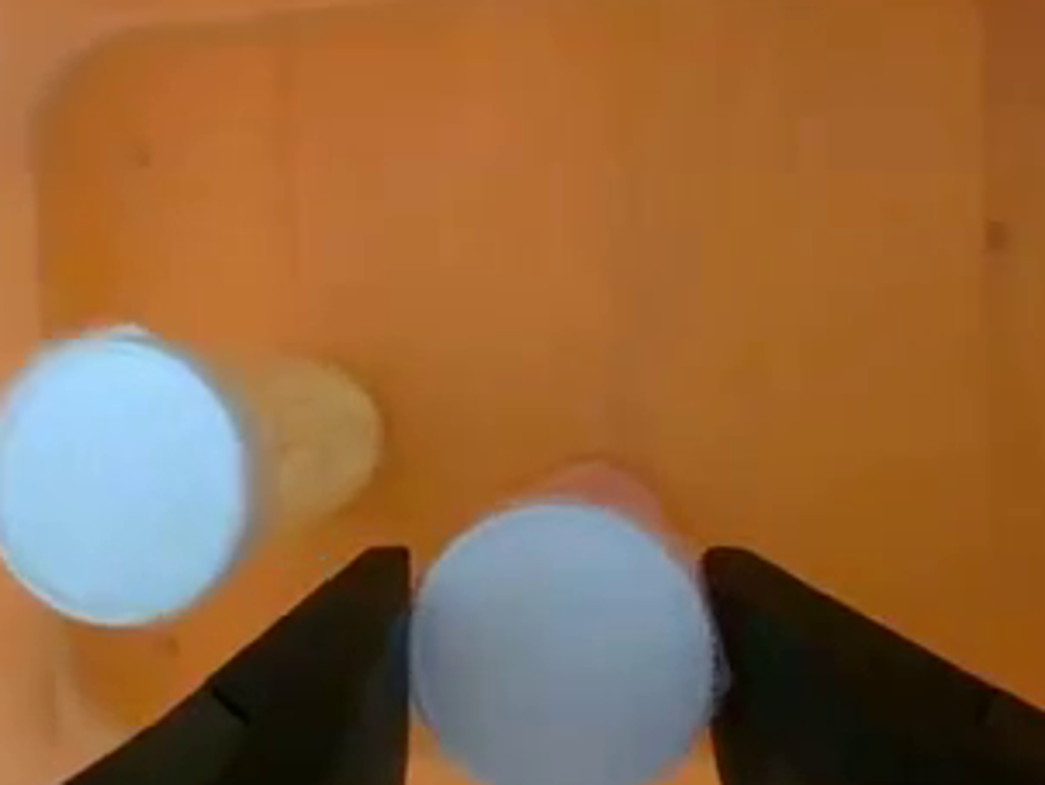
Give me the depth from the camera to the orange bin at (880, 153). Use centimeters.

roughly 15.1 cm

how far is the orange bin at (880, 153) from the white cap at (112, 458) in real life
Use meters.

roughly 0.110 m

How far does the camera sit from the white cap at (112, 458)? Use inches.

roughly 3.9 in

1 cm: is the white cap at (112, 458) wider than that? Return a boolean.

true

